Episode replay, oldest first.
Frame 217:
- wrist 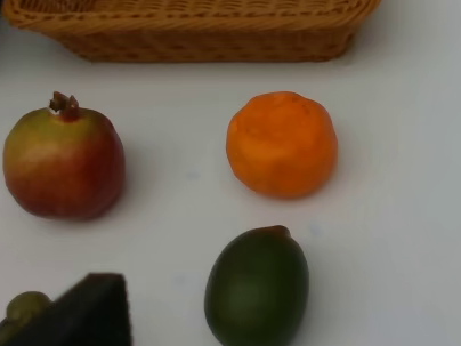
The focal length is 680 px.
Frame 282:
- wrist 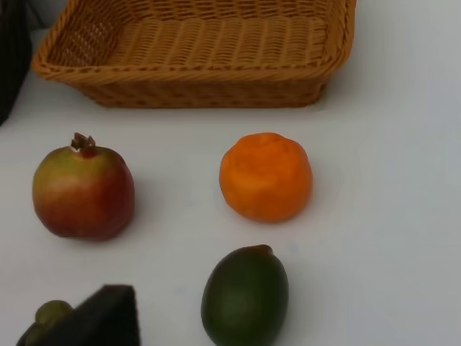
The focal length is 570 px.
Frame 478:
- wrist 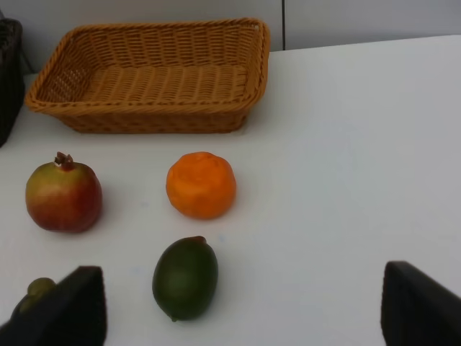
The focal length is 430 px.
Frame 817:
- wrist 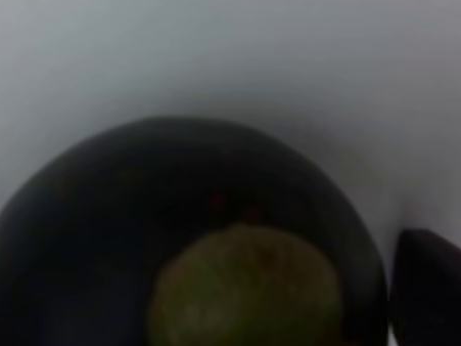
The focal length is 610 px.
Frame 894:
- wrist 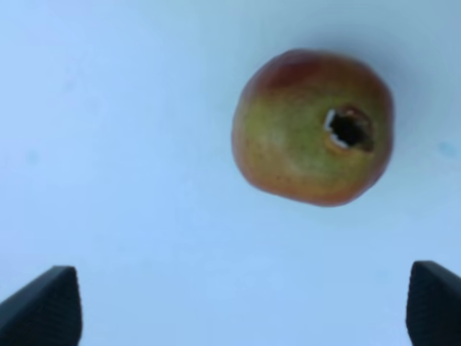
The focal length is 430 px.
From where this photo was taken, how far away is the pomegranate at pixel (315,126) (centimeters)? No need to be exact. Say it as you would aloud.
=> Eighteen centimetres.
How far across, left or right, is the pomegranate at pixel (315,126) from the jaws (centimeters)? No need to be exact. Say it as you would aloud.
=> Right three centimetres.
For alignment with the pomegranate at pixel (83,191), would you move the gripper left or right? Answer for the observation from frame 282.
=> Left.
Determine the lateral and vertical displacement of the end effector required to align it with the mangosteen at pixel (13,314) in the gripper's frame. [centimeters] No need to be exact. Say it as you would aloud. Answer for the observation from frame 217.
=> Left seventeen centimetres, down fifteen centimetres.
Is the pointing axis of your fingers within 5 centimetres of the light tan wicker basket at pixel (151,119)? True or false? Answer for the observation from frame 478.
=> False.
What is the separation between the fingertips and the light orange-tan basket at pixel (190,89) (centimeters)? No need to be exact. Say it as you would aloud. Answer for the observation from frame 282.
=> Forty-four centimetres.
